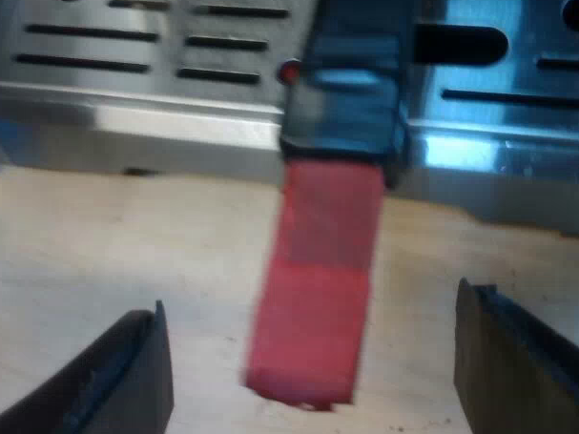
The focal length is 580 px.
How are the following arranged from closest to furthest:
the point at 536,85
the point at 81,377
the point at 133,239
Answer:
the point at 81,377, the point at 536,85, the point at 133,239

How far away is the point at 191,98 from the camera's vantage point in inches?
9.70

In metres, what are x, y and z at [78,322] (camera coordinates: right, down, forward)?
(-0.102, 0.051, 0.285)

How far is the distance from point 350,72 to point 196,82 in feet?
0.427

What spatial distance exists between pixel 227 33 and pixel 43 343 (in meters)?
0.170

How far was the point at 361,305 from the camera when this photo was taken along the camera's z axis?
4.33 inches

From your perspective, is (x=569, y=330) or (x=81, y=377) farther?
(x=569, y=330)

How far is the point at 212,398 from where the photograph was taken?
262 mm

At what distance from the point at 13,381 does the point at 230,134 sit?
15.9cm

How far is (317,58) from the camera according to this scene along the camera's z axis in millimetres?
135

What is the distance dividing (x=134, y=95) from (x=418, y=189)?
4.94 inches

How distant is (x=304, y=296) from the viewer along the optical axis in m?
0.114

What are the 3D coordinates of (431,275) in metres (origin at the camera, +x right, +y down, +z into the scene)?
(0.065, 0.026, 0.263)

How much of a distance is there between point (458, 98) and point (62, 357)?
21.3 cm

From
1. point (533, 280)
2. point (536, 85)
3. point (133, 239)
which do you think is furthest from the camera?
point (133, 239)

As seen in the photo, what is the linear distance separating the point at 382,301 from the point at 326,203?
0.497 feet

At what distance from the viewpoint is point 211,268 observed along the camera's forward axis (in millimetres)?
282

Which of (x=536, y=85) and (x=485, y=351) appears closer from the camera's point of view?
(x=485, y=351)

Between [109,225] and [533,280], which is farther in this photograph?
[109,225]

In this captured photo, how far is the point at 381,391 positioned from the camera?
0.823 feet

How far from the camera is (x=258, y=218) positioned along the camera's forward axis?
28.6 cm

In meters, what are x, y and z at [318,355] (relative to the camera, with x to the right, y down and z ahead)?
(0.005, 0.026, 0.109)

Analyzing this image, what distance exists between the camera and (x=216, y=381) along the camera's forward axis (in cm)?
26.4
